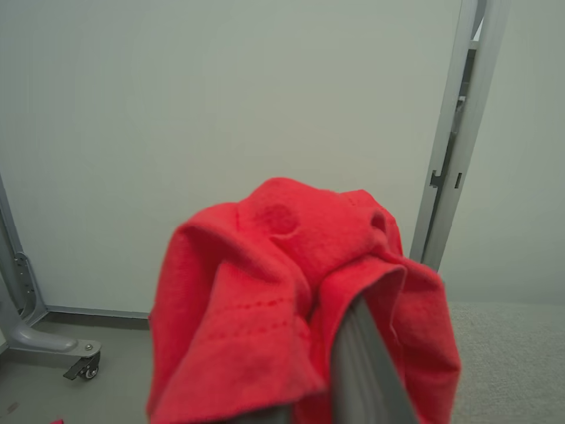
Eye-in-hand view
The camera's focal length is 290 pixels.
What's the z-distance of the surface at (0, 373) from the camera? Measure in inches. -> 27.2 inches.
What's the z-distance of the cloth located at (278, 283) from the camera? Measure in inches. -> 2.7 inches.
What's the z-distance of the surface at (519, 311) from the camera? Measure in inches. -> 15.8 inches.
